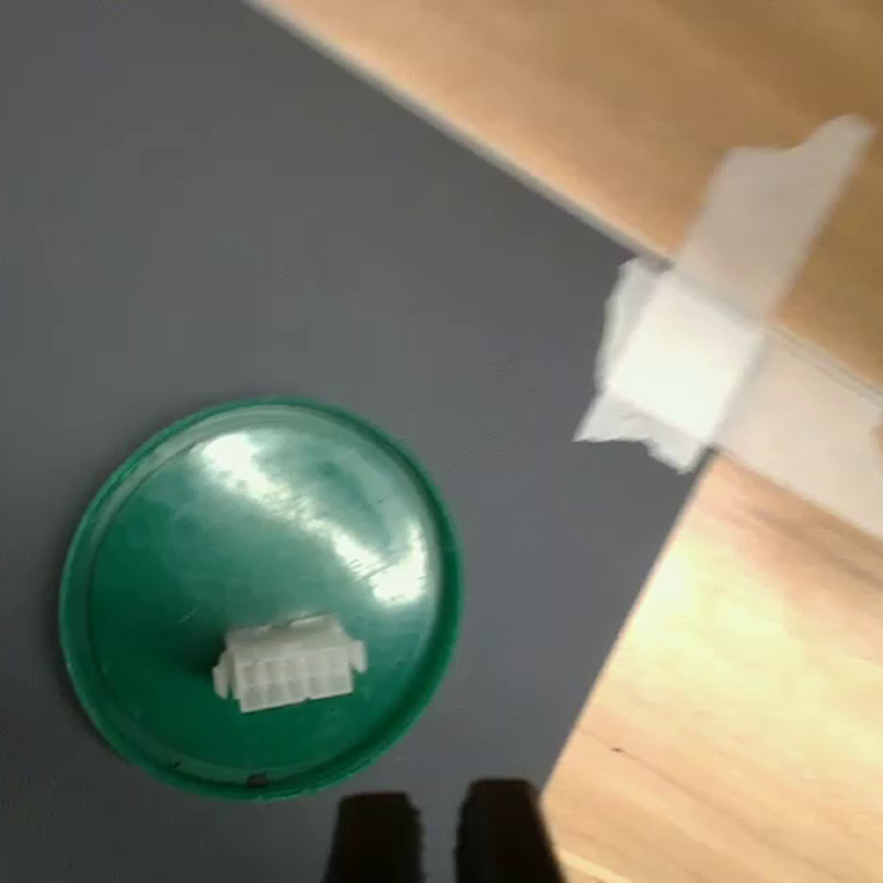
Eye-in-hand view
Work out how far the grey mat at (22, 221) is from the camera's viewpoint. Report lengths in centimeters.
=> 23.2 centimeters
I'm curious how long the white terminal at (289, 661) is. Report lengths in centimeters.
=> 3.2 centimeters
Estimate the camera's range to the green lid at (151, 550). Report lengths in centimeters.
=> 23.8 centimeters
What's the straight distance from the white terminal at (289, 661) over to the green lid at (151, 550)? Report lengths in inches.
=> 1.6 inches
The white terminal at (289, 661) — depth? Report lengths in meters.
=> 0.224 meters
